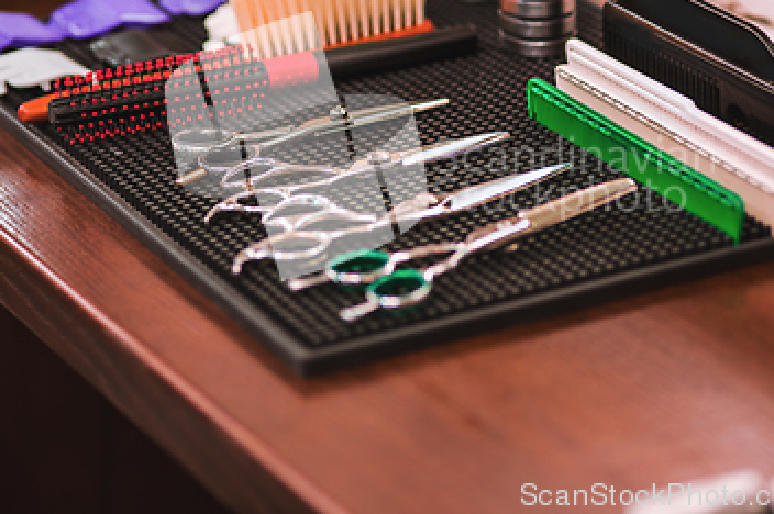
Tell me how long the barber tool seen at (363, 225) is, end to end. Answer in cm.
15.6 cm
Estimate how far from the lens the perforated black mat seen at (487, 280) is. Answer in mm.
774 mm
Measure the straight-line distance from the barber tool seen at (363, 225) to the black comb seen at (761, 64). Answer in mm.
220 mm
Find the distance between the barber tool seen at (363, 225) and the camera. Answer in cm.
81.4 cm
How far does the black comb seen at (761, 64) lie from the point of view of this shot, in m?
0.878 m
